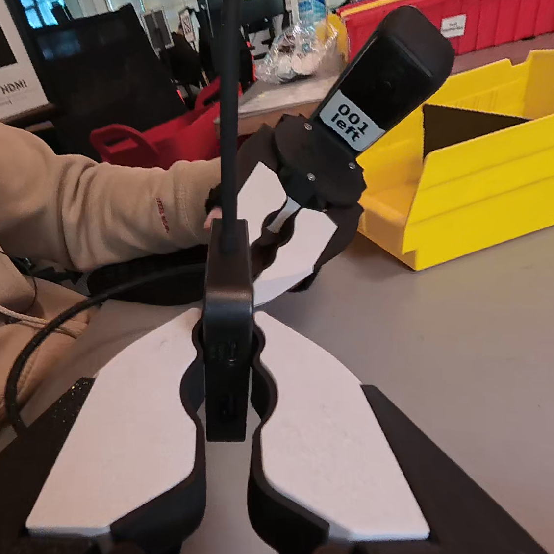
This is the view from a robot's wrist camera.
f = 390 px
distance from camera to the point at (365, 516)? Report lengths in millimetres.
The distance between the lens and the point at (365, 516) is 62 millimetres.

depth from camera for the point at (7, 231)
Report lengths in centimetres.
The camera is separated from the point at (7, 231) by 41.2 centimetres.

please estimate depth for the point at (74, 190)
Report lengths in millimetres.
From where the picture was taken, the point at (74, 190) is about 419 millimetres away.

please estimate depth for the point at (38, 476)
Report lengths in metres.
The point at (38, 476) is at a depth of 0.061 metres.

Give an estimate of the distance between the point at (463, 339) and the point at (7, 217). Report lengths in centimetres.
As the crow flies, the point at (463, 339) to the point at (7, 217) is 43.8 centimetres.

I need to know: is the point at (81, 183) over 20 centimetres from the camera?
Yes.

